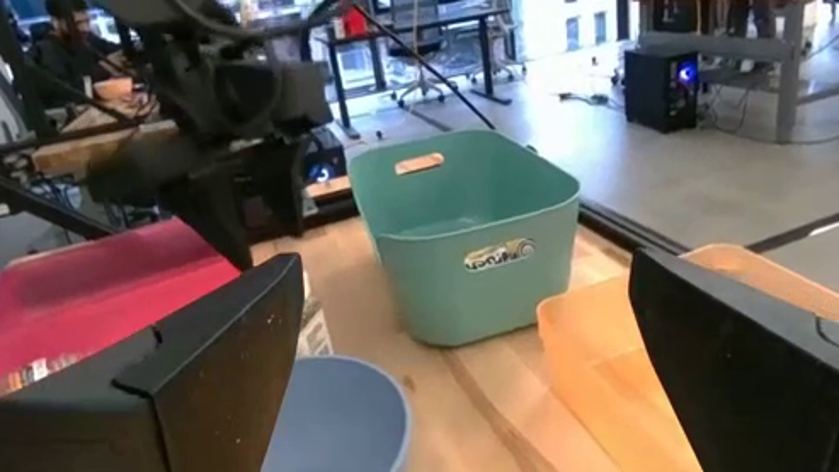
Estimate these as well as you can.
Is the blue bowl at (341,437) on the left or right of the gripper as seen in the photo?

left

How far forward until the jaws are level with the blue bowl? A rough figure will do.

8 inches

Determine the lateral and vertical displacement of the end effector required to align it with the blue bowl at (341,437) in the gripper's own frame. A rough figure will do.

left: 3 inches; down: 9 inches

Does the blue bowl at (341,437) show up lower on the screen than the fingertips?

yes

